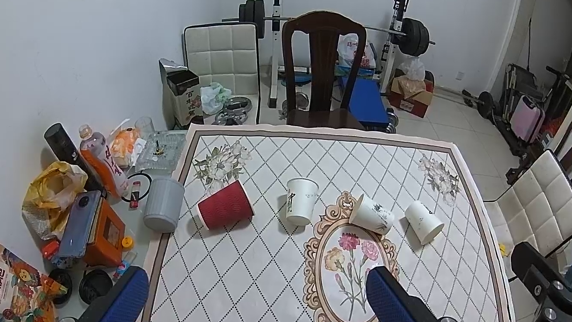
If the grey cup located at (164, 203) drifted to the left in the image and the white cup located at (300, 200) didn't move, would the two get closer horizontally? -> no
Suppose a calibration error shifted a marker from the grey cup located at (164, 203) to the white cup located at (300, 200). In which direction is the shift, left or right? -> right
